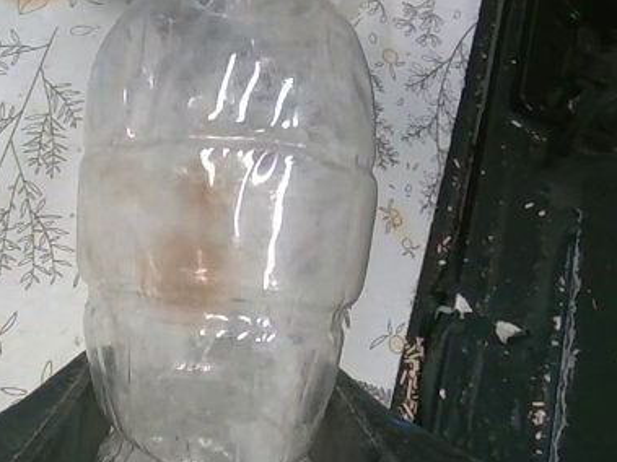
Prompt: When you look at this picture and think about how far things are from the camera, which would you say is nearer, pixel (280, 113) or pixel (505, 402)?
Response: pixel (280, 113)

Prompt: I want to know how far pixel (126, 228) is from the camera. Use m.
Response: 0.094

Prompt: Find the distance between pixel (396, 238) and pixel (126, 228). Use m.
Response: 0.244

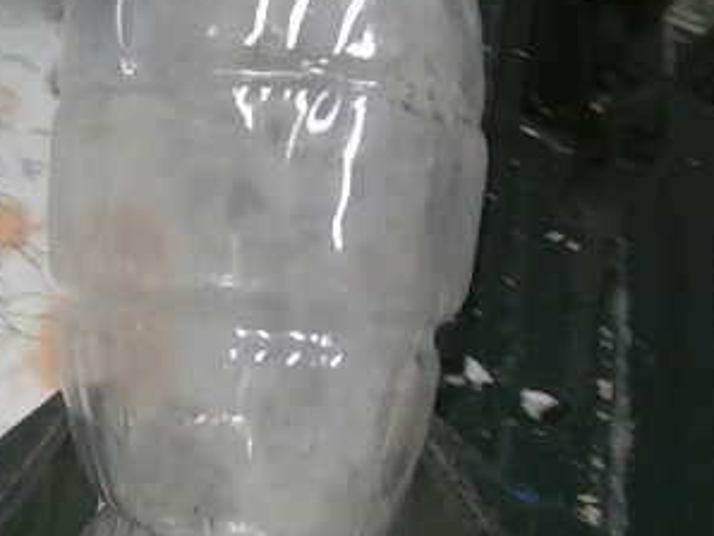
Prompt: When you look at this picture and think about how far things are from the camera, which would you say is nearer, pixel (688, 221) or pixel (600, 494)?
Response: pixel (600, 494)

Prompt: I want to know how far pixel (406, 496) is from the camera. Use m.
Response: 0.119

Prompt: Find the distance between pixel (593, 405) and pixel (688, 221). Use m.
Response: 0.110

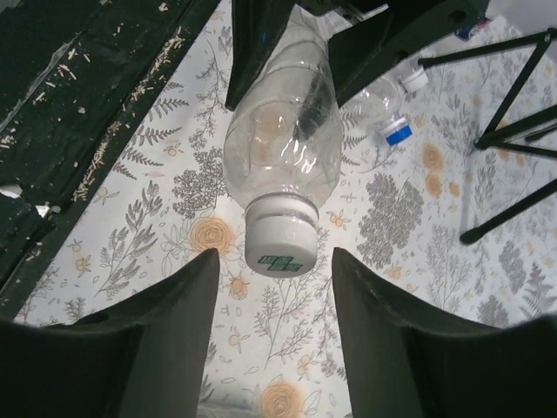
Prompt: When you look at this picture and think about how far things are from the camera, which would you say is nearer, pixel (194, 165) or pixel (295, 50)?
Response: pixel (295, 50)

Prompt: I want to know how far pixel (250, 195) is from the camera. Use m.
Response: 0.149

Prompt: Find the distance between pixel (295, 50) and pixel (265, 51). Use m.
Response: 0.015

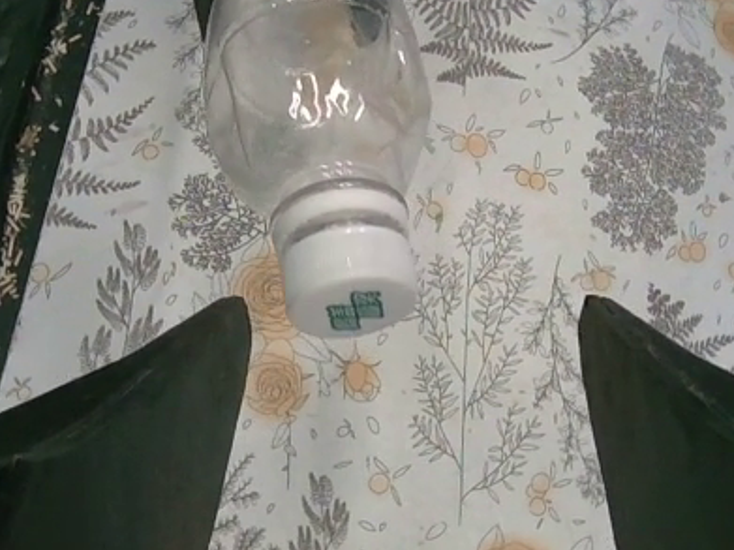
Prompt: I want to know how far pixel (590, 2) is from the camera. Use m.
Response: 0.405

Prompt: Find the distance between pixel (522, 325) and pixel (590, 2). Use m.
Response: 0.193

